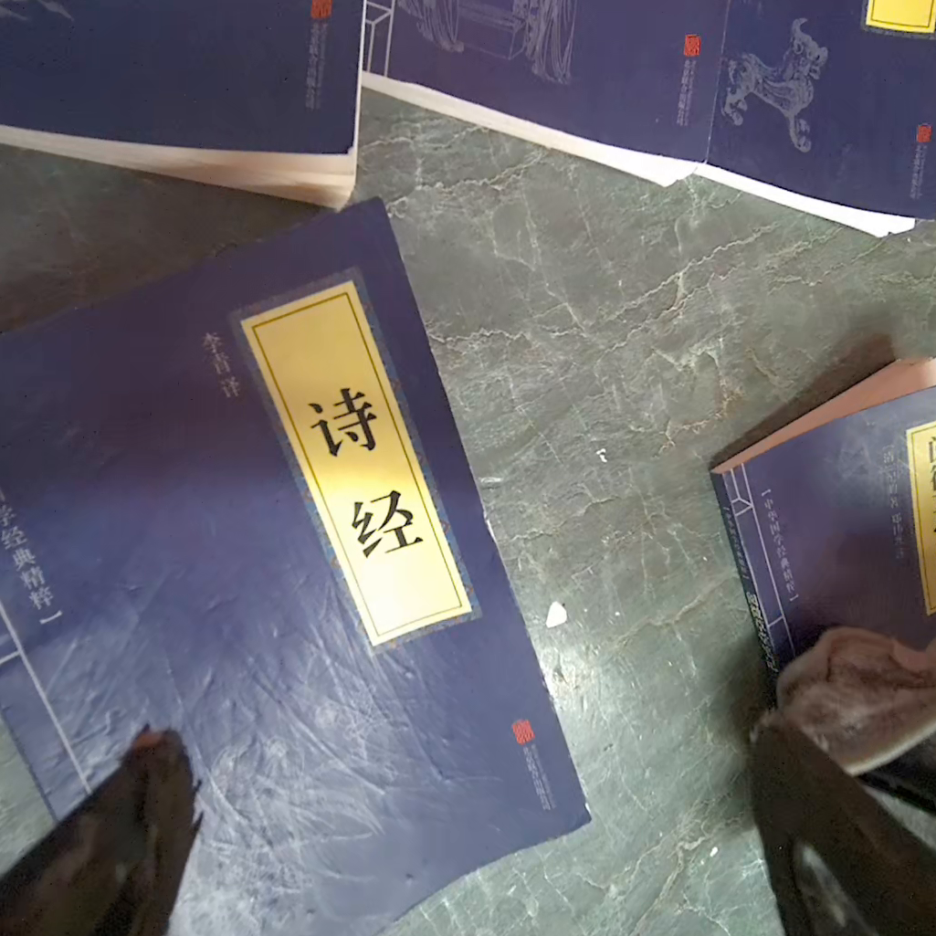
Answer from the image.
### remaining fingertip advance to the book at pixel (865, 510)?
roughly 168 millimetres

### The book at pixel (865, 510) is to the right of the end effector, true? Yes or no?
yes

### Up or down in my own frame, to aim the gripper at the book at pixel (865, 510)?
down

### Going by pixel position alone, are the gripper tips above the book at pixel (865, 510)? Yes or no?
no

